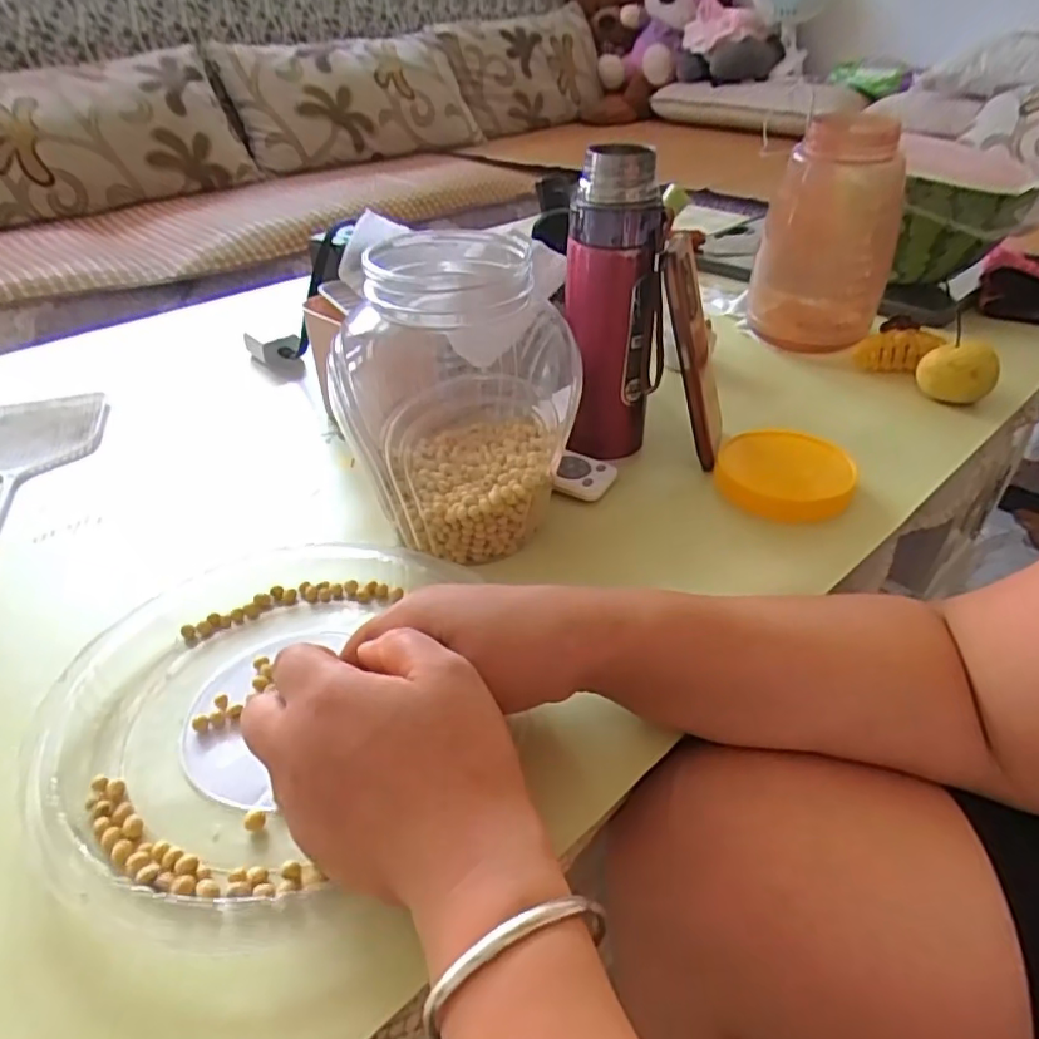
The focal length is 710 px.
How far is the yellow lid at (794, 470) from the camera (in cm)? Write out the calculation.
Opposite edges: (715, 460), (856, 488)
Physical span ≈ 10.6 cm
Span in the image = √((856 − 715)² + (488 − 460)²) = 144 px
Depth = focal length × physical span / span in the image = 710 × 10.6 / 144 = 52.3 cm
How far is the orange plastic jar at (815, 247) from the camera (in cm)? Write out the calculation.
Opposite edges: (863, 113), (799, 352)
Physical span ≈ 24.8 cm
Span in the image = √((863 − 799)² + (352 − 113)²) = 247 px
Depth = focal length × physical span / span in the image = 710 × 24.8 / 247 = 71.3 cm
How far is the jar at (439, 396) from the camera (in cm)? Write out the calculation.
Opposite edges: (459, 230), (459, 564)
Physical span ≈ 22.0 cm
Span in the image = 564 − 230 = 334 px
Depth = focal length × physical span / span in the image = 710 × 22.0 / 334 = 46.8 cm
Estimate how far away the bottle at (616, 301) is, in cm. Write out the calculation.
Opposite edges: (616, 144), (612, 461)
Physical span ≈ 23.7 cm
Span in the image = √((616 − 612)² + (461 − 144)²) = 317 px
Depth = focal length × physical span / span in the image = 710 × 23.7 / 317 = 53.1 cm
